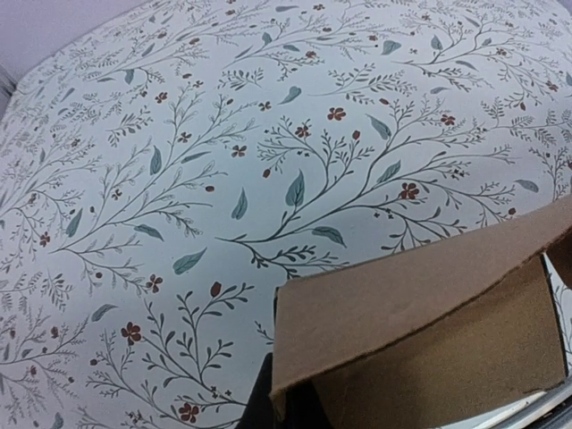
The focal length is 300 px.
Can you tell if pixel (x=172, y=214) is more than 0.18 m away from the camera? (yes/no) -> Yes.
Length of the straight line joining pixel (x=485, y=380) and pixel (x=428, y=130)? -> 0.204 m.
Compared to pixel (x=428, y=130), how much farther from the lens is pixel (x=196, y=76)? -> 0.076 m.
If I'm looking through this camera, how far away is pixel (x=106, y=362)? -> 0.202 m.
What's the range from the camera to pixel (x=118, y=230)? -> 0.250 m.
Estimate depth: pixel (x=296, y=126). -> 0.263 m.
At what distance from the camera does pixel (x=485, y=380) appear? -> 0.145 m.
